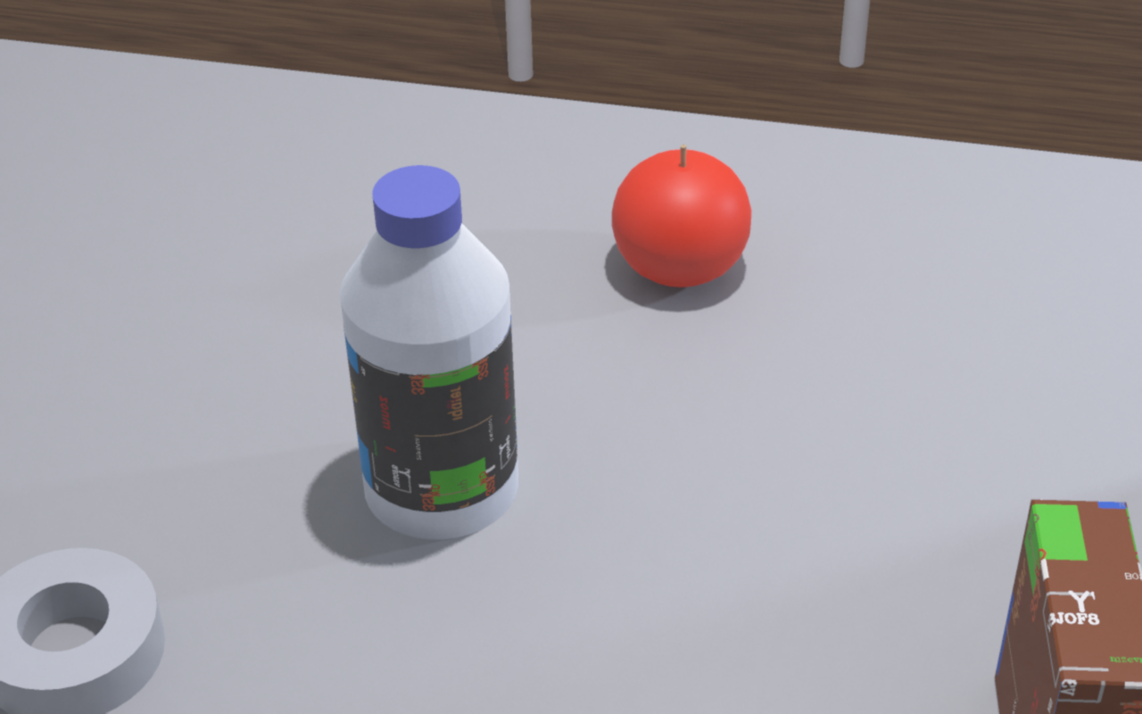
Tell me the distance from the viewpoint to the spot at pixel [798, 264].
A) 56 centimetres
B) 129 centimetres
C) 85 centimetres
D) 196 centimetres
C) 85 centimetres
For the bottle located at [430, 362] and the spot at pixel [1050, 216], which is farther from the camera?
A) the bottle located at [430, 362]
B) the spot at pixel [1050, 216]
B) the spot at pixel [1050, 216]
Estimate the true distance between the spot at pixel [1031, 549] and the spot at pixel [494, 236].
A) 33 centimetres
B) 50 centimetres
A) 33 centimetres
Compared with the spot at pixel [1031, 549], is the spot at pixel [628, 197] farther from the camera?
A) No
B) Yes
B) Yes
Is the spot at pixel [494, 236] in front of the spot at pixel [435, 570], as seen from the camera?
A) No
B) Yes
A) No
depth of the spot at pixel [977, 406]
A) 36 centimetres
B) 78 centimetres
B) 78 centimetres
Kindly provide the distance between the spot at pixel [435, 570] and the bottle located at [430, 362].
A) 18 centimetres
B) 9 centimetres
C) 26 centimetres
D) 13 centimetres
B) 9 centimetres
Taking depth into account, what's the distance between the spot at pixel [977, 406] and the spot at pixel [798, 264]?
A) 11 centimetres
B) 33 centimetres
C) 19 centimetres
A) 11 centimetres
